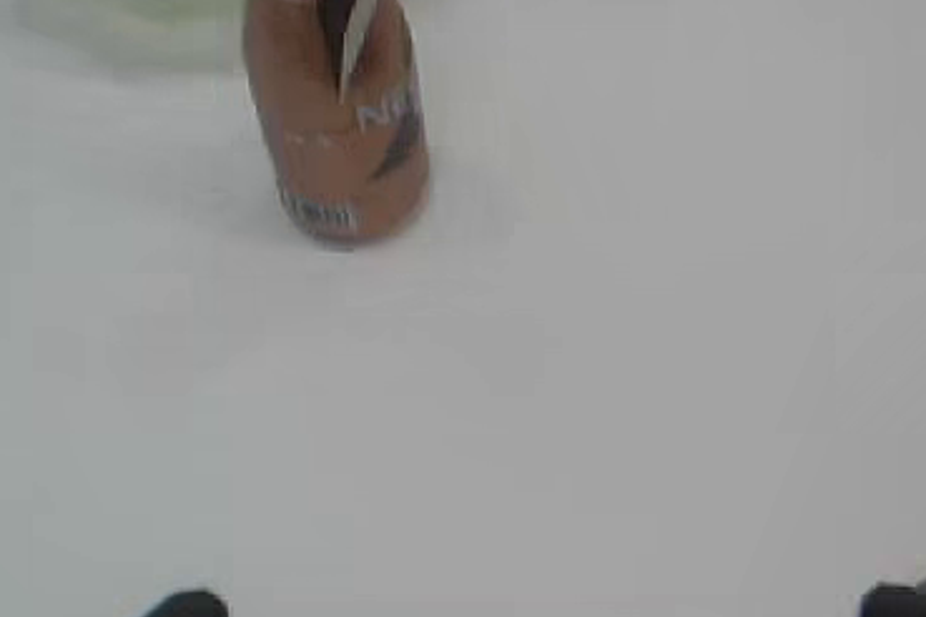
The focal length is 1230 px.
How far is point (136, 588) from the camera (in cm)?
38.7
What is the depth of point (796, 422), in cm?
42.2
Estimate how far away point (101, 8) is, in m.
0.56
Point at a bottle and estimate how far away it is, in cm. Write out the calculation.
Position in the image: (327, 41)
Edge pixels: (245, 24), (396, 3)
Apparent span = √((396 − 245)² + (24 − 3)²) = 152 px
Real span ≈ 5.0 cm
Depth = focal length × real span ÷ apparent span = 1230 × 5.0 ÷ 152 = 40.5 cm
